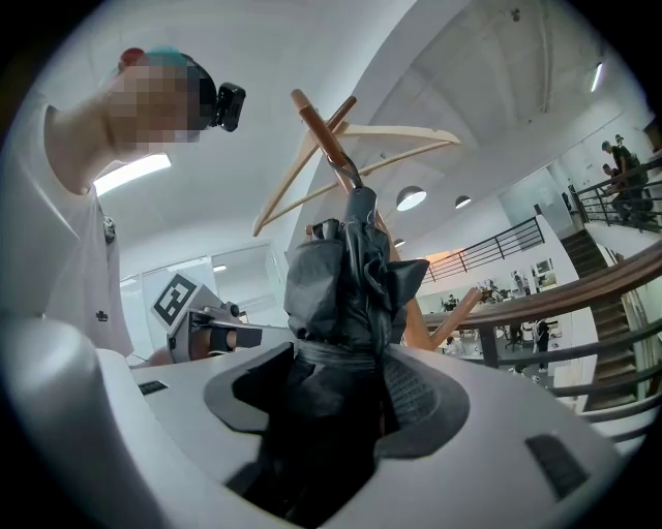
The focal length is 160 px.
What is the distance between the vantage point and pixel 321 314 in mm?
83

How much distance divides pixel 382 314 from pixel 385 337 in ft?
0.047

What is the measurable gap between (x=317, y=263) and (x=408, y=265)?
0.061m

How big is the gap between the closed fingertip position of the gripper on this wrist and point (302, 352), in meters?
0.021

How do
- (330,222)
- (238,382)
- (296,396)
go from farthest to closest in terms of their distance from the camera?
(330,222) → (296,396) → (238,382)

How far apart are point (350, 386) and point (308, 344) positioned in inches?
1.41

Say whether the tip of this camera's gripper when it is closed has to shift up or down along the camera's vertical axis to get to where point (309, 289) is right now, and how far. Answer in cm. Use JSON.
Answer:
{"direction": "up", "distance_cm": 4.0}

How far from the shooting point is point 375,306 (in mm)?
93

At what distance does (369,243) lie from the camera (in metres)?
0.101

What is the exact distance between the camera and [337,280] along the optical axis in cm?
8.8

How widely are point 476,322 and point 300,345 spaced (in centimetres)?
70.6

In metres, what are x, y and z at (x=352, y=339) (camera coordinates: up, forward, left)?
(-0.043, 0.087, -0.011)

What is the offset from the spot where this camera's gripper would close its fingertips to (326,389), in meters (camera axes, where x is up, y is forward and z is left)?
(-0.017, -0.030, -0.003)

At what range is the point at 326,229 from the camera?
104 mm

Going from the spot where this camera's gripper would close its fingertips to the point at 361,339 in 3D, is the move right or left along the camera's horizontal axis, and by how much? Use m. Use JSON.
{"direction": "right", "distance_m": 0.023}

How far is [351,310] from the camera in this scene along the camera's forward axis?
90 mm

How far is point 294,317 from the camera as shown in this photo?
0.092m

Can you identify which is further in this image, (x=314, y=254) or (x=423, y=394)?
(x=314, y=254)

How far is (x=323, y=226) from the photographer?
0.106m

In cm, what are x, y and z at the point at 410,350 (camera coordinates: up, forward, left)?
(-5.0, 8.1, -4.5)

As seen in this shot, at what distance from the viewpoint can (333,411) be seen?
2.75 inches

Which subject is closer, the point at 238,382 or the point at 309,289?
the point at 238,382

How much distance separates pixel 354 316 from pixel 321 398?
0.170ft

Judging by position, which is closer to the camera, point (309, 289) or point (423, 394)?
point (423, 394)

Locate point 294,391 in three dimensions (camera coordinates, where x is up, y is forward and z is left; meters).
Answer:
(-0.074, 0.077, 0.024)

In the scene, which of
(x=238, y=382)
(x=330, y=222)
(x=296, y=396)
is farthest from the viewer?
(x=330, y=222)

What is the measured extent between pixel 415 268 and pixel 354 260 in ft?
0.141
